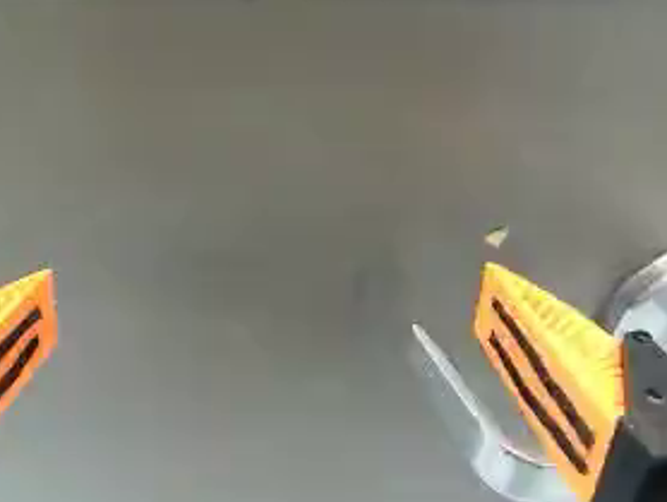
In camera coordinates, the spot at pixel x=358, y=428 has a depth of 29.5 cm.
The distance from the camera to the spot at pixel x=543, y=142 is 20.2 cm.
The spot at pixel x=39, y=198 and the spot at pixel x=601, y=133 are 20.3 cm apart.
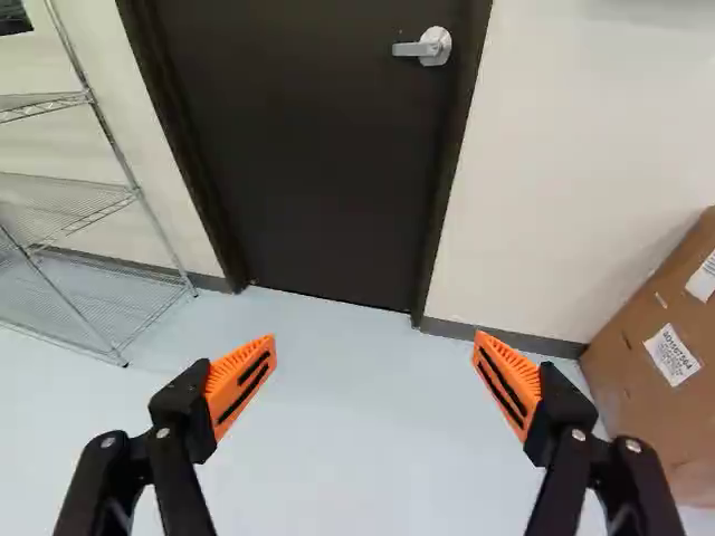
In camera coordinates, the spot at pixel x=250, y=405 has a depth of 91.5 cm.
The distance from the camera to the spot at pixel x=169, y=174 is 103.1 cm.
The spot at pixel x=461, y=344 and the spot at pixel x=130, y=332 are 141.7 cm apart.
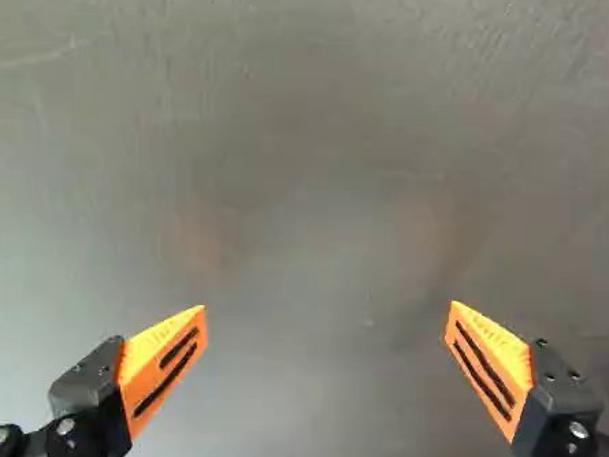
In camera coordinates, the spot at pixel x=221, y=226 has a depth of 16.4 cm.
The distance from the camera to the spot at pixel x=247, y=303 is 19.3 cm.
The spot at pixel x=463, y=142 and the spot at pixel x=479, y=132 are 0.7 cm apart.
